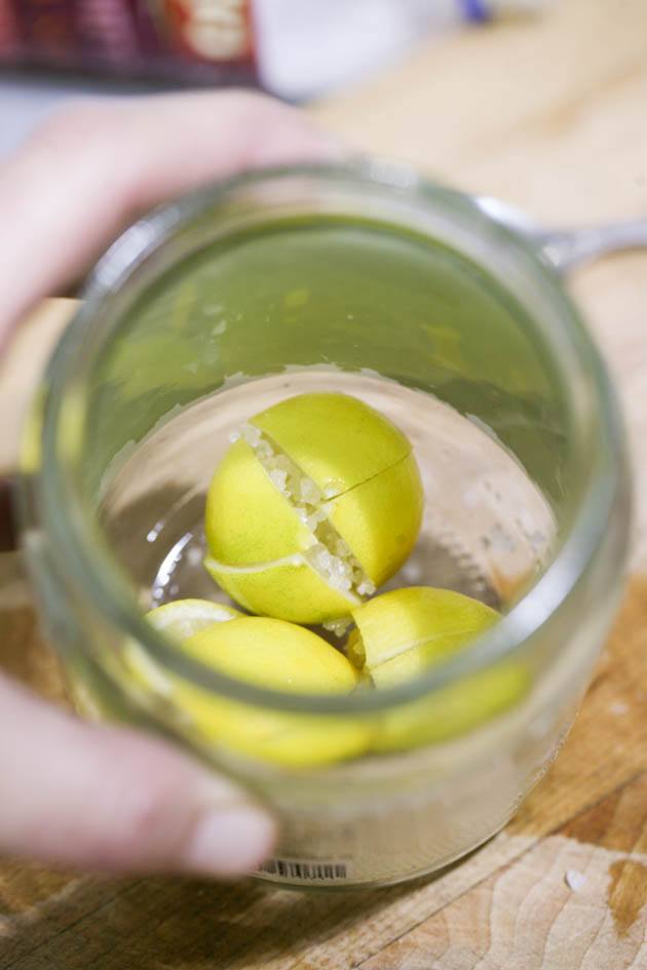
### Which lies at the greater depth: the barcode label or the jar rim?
barcode label

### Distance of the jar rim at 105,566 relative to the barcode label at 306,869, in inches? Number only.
3.4

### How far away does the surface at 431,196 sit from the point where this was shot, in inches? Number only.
13.1

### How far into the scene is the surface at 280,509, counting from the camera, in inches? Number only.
14.2

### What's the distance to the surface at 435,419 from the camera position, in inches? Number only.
15.6

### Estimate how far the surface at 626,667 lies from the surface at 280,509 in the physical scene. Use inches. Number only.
4.2

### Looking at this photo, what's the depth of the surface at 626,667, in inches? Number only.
16.5

